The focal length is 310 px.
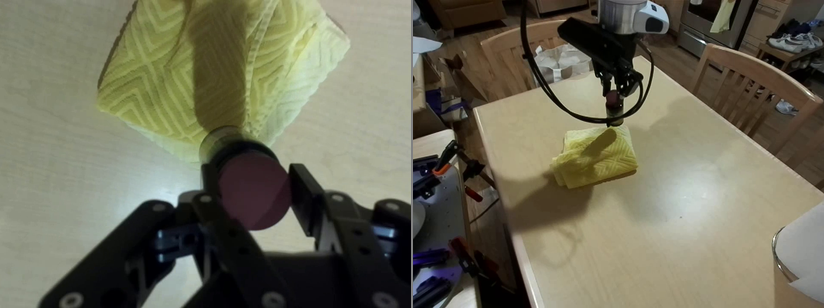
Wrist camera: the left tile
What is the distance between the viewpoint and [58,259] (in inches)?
14.70

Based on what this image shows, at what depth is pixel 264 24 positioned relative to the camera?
0.286 m

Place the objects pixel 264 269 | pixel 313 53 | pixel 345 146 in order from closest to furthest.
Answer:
pixel 264 269 → pixel 313 53 → pixel 345 146

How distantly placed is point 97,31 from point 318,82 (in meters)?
0.229

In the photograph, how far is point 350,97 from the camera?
14.12 inches

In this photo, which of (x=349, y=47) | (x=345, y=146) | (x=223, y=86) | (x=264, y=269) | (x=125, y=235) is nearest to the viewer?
(x=264, y=269)

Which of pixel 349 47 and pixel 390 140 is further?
pixel 390 140

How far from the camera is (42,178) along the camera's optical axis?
0.341 m

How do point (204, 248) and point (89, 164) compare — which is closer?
point (204, 248)

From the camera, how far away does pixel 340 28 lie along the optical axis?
333 millimetres

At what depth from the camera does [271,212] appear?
0.536 ft

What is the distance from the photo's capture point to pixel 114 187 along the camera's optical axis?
35.5 cm

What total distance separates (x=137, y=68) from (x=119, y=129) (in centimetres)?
7.8

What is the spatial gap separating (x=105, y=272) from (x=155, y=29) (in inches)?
9.58

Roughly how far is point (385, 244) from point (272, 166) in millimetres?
61

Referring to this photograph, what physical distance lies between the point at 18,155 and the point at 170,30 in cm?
20.7

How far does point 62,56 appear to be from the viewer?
306mm

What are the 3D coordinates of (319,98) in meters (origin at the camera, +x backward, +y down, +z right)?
(-0.354, -0.062, 0.127)

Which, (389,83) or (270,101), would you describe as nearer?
(270,101)

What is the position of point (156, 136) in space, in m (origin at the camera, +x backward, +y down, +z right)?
(-0.320, -0.018, -0.050)

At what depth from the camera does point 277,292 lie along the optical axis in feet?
0.234

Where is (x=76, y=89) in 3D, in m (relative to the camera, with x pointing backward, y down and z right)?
(-0.317, -0.066, -0.131)

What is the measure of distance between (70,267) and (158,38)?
289 millimetres
